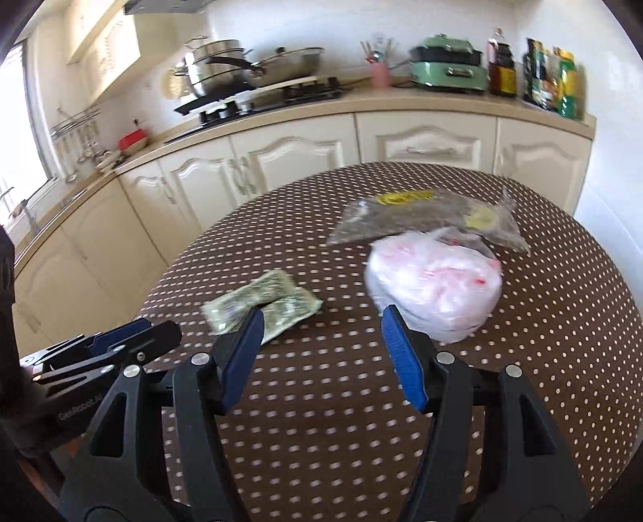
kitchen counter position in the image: (402, 102)
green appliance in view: Y
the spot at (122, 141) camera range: 119 centimeters
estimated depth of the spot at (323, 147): 68 centimeters
